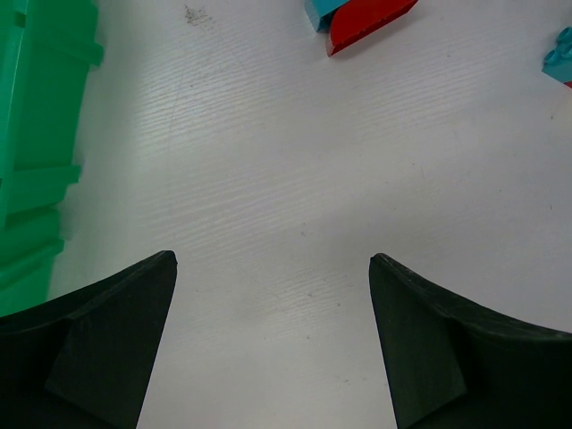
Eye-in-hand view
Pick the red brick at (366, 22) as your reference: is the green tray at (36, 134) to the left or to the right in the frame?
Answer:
left
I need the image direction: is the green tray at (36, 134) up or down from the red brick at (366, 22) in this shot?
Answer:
down
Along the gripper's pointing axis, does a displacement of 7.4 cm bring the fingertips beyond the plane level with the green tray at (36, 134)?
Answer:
Nope
